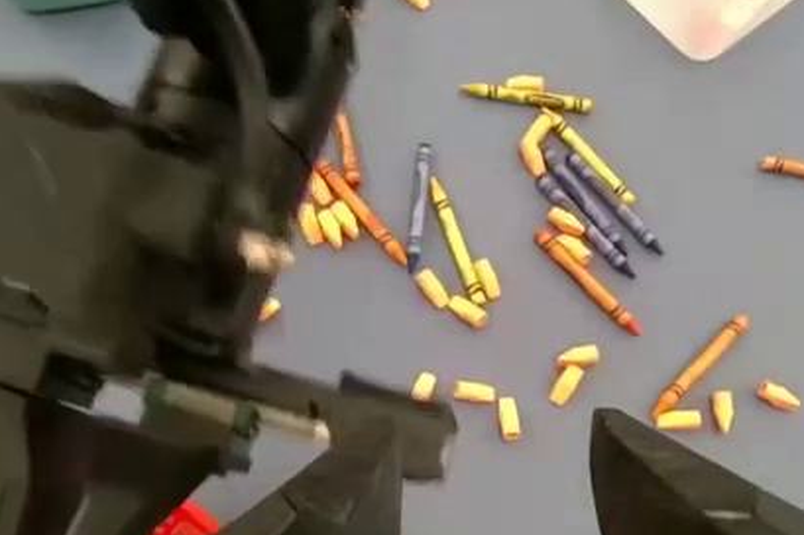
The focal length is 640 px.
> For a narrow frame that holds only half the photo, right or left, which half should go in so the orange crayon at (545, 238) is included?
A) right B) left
A
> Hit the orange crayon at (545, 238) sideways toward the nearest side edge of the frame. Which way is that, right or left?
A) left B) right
B
